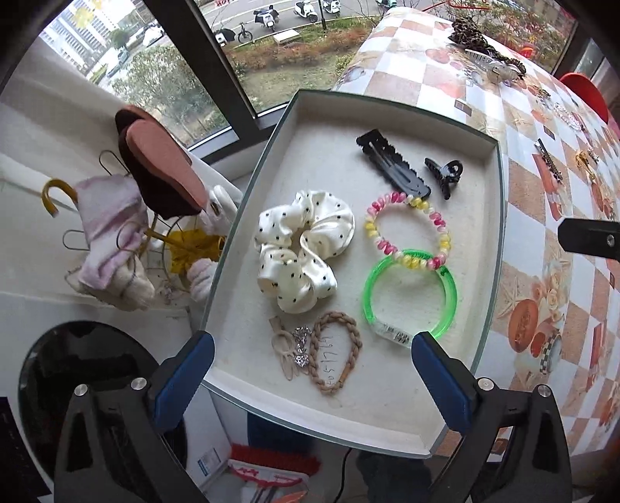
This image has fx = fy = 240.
Q1. what is distance of the point at x=187, y=251 to the camera
A1. 777 mm

Q2. am i right that the point at x=229, y=133 is further from camera than the point at x=475, y=300
Return a boolean.
A2. true

Q3. Judging by depth only, is the point at x=410, y=202 nearer to the viewer than the point at x=420, y=87? Return a boolean.
A3. true

Q4. Work out how far the point at x=493, y=260 is from the camera's viewpoint.
A4. 152 mm

